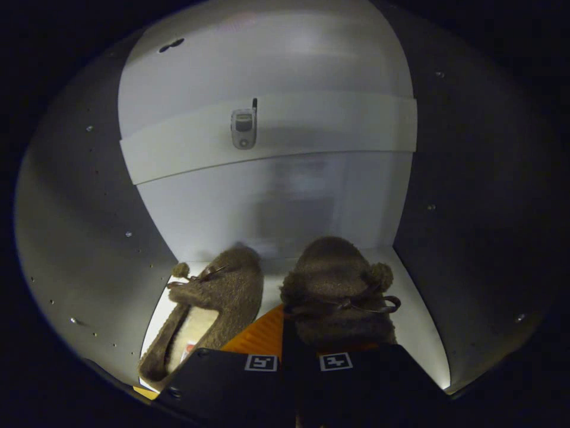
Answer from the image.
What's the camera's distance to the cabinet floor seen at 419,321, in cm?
15.2 cm
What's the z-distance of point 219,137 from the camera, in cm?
17.2 cm
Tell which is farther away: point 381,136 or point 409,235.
point 409,235
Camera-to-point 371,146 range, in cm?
17.5 cm
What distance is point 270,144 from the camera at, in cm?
17.8 cm
